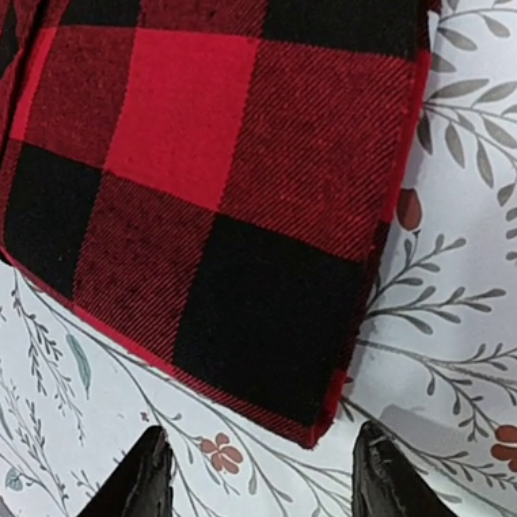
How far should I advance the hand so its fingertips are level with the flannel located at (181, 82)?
48 millimetres
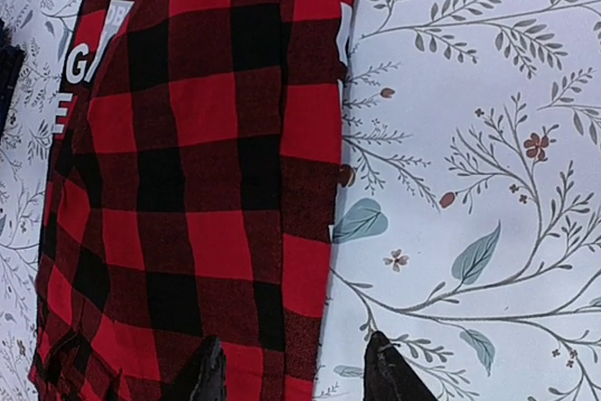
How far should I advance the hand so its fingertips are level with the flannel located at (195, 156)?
126 millimetres
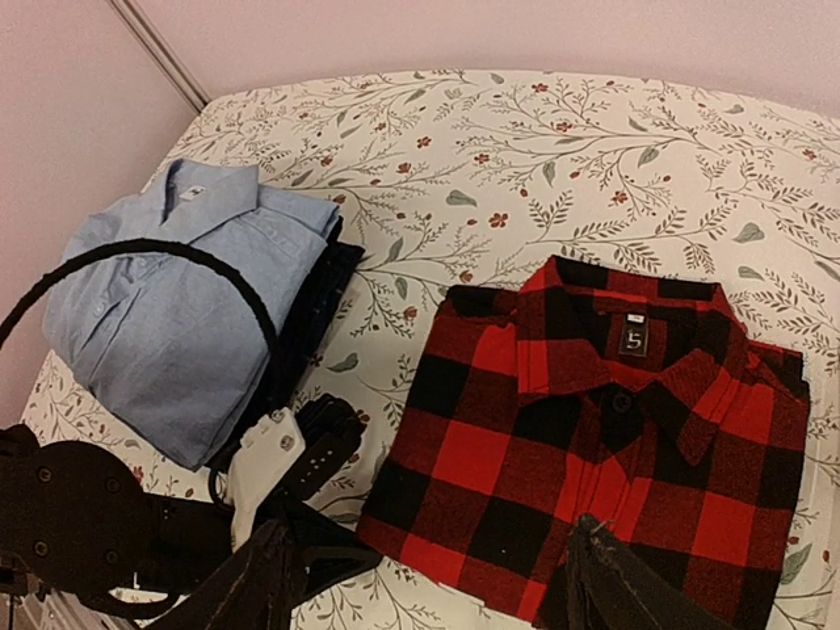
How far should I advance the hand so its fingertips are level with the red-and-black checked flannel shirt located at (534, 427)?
136 millimetres
